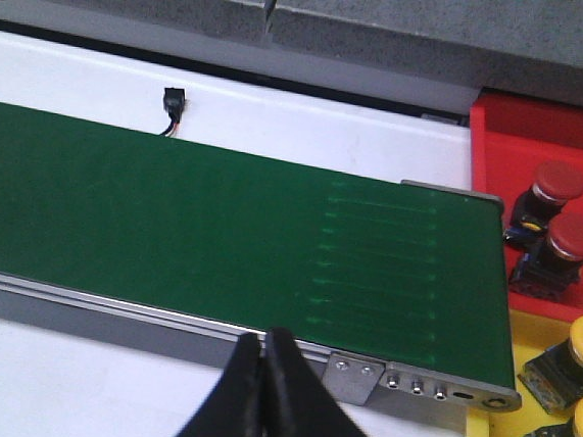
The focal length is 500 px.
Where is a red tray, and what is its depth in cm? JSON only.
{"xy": [518, 133], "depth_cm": 52.6}
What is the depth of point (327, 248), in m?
0.347
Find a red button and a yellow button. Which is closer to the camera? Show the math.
Red button: pixel (559, 179), depth ≈ 38.8 cm
Yellow button: pixel (582, 327), depth ≈ 31.4 cm
Depths: 31.4 < 38.8
Closer to the camera: yellow button
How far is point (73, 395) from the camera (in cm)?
34.8
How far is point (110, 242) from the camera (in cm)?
34.0
